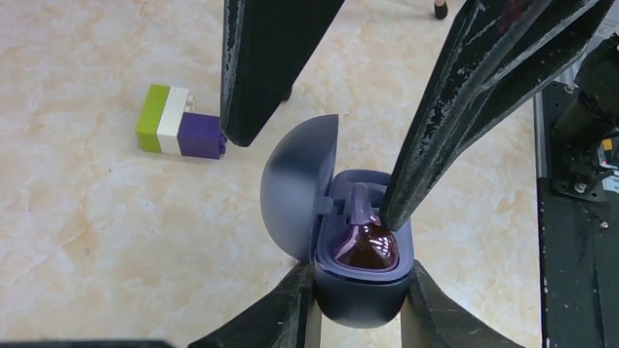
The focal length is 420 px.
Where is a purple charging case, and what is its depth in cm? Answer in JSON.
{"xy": [360, 293], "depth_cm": 10.7}
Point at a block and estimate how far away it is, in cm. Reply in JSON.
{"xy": [159, 91], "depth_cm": 43.1}
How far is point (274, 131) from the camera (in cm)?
47.6
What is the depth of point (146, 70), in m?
0.482
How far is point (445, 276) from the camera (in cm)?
43.2
